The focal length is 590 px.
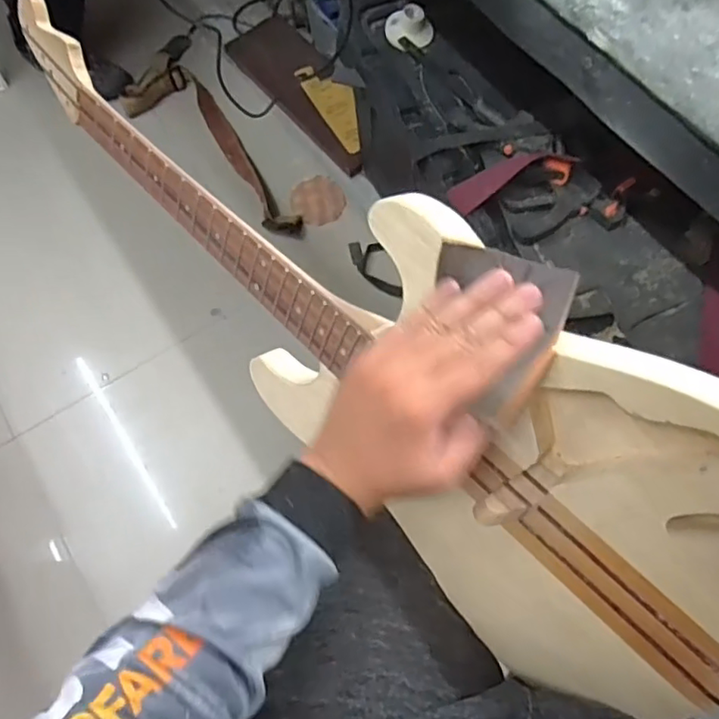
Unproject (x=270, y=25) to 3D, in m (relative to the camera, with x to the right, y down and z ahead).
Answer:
(-0.235, -0.883, 1.547)

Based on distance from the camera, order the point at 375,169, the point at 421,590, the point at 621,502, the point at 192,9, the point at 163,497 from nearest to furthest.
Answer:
the point at 621,502 < the point at 421,590 < the point at 163,497 < the point at 375,169 < the point at 192,9

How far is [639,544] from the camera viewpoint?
0.383 metres

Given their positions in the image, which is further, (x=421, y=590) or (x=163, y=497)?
(x=163, y=497)

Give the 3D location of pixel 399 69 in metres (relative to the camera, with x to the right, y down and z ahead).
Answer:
(0.066, -0.486, 0.980)

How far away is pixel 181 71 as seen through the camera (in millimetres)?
1468

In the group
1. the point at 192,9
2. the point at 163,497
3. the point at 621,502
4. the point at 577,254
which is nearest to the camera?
the point at 621,502

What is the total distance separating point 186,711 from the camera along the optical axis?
0.325m

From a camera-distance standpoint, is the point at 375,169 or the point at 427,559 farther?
the point at 375,169

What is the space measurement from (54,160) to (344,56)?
2.728 ft

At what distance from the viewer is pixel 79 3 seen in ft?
4.623

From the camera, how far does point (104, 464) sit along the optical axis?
45.19 inches

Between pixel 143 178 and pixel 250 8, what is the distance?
1.221m

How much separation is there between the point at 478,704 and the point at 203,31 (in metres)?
1.639

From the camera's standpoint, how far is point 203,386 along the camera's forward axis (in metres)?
1.207

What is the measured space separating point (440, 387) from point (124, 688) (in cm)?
24.3

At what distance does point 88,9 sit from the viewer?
1419 millimetres

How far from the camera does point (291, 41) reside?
1.500 meters

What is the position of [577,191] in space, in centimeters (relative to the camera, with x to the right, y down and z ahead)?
(32.3, -24.8, 86.7)

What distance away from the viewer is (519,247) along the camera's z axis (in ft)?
2.835

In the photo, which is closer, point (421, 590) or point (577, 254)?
point (421, 590)

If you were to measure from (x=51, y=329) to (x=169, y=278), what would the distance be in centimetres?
26.6

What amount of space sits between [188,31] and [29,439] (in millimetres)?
1144
